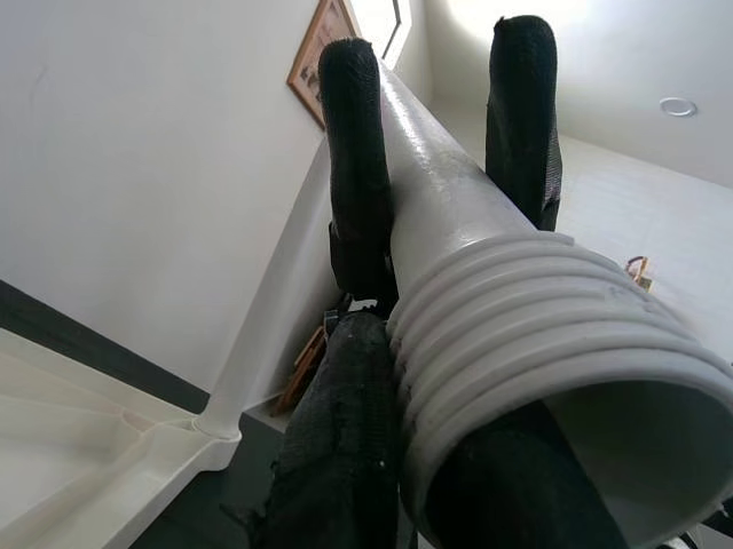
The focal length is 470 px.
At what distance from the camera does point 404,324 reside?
0.07 meters

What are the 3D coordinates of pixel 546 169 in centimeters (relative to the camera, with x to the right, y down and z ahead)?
(4.3, -2.6, 11.4)

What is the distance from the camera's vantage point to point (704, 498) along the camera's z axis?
66 mm

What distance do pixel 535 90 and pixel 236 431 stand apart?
530 mm

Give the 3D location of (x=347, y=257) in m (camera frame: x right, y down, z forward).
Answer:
(-0.006, -0.004, 0.122)

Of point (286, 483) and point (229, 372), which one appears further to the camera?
point (229, 372)

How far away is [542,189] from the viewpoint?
0.12 metres

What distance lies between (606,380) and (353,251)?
7.1 cm

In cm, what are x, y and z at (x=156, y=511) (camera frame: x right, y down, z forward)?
(-17.8, 19.8, 38.5)

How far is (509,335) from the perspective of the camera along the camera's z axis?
0.201 ft

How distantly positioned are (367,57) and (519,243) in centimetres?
6.4

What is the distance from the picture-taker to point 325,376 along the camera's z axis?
0.216ft

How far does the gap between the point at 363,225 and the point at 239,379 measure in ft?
1.54

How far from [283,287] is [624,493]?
48.6 cm

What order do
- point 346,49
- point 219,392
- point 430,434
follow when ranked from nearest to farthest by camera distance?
1. point 430,434
2. point 346,49
3. point 219,392

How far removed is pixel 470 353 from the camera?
0.06 meters

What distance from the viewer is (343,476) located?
2.46 inches

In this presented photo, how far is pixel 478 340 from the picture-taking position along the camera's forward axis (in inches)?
2.40

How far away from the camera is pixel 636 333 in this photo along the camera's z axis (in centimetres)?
6.6

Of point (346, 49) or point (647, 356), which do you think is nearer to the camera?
point (647, 356)

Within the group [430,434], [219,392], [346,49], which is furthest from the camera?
[219,392]
